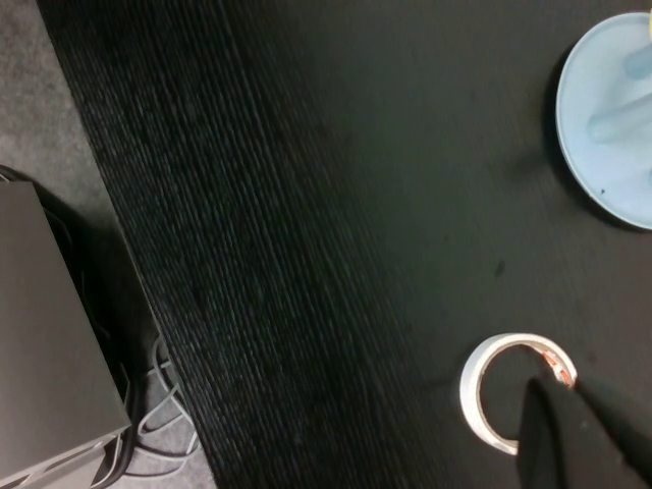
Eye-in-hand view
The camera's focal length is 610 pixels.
If you measured straight from the surface at (178, 32) to the surface at (285, 422) with a ruler, what would you get?
A: 7.0 in
B: 11.5 in
=> B
What's the distance to the surface at (408, 195) from the camera position?
A: 59.3 in
B: 33.4 in
C: 18.9 in
D: 10.6 in
=> C
Can you see whether the surface at (31, 321) or the surface at (178, 32) is farther from the camera?
A: the surface at (178, 32)
B: the surface at (31, 321)
=> B
In three-dimensional space, how far apart are the surface at (459, 297) and the surface at (408, 195)?
A: 3.6 in
B: 10.1 in
C: 6.0 in
=> A
distance camera the surface at (459, 430)
A: 18.7 in
B: 36.4 in
=> A
At what distance from the camera does the surface at (285, 422) appear?
A: 33.6 in
B: 17.6 in
=> B
what depth is the surface at (393, 428) at
A: 18.3 in
B: 27.8 in
=> A
